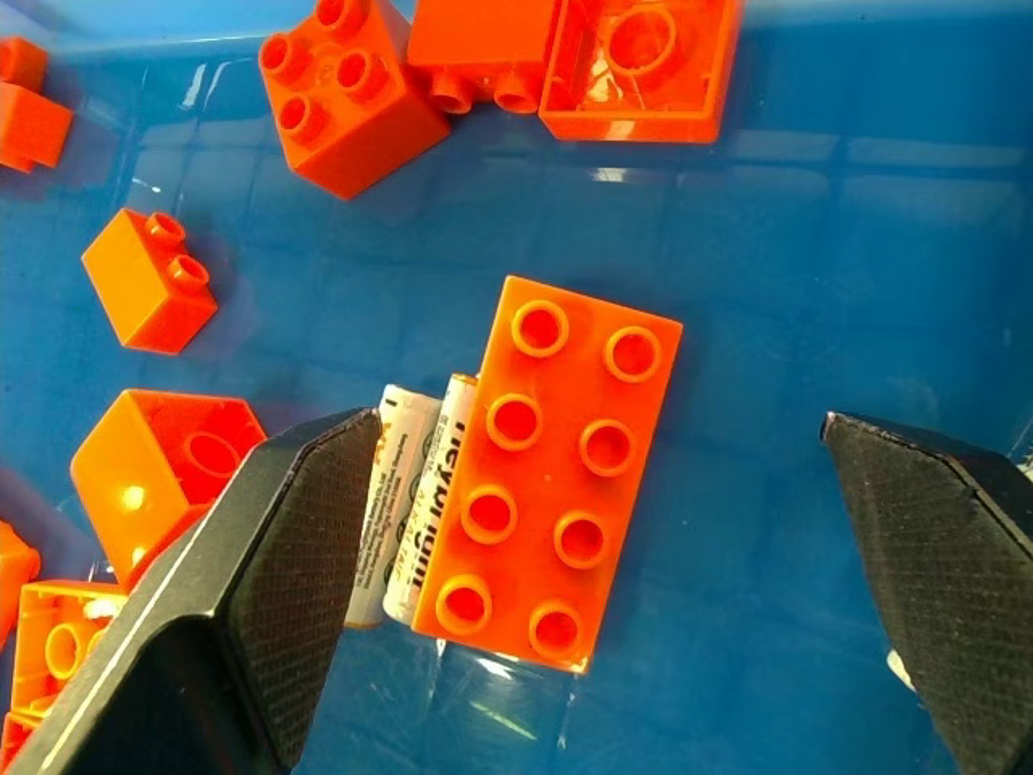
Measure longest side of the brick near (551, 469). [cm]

about 6.1cm

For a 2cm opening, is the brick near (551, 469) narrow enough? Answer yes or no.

no

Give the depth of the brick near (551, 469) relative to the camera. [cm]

about 10.6cm

